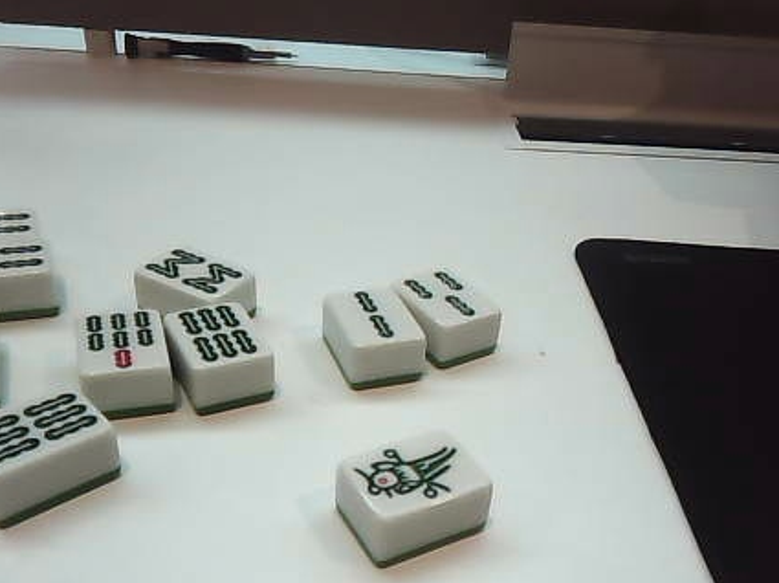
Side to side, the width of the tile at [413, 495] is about 4.9cm.
